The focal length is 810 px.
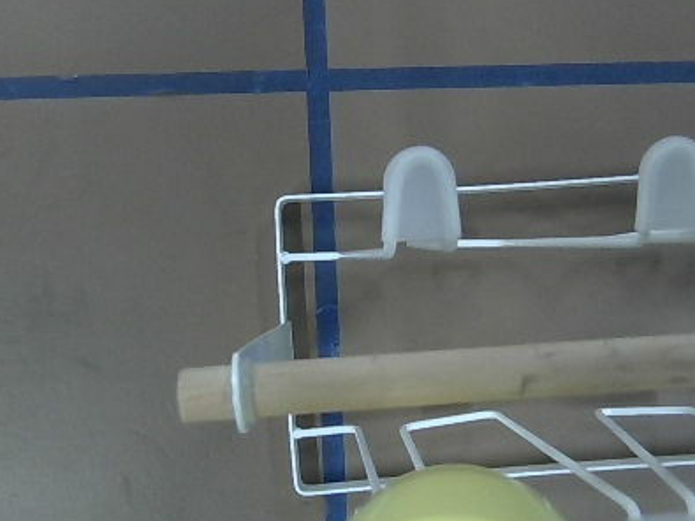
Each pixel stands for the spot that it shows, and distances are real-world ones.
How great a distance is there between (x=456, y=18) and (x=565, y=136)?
0.241 ft

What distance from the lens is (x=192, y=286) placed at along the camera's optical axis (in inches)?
14.72

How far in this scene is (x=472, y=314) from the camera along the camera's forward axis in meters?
0.370

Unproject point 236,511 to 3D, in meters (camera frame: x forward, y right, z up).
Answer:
(0.370, -0.051, -0.114)

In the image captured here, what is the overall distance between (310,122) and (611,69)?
14.1 cm

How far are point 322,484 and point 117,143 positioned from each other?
18.0 cm

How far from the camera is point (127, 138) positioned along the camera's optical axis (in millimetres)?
377

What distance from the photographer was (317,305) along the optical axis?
37.1cm

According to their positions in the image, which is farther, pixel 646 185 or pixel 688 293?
pixel 688 293

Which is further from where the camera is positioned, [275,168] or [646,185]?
[275,168]

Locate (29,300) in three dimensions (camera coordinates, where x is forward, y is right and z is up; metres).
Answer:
(0.375, -0.143, -0.018)

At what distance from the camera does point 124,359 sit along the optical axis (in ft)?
1.226

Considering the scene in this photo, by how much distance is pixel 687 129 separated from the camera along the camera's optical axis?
37.1 cm

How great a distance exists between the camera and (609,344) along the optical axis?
0.197m

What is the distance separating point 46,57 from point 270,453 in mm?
205

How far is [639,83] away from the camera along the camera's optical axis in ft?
1.221

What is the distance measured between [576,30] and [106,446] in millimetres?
286

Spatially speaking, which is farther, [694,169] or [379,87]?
[379,87]

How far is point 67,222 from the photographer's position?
376 millimetres

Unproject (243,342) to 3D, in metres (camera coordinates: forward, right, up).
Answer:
(0.373, -0.047, -0.037)

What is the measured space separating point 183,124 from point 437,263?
0.430 ft
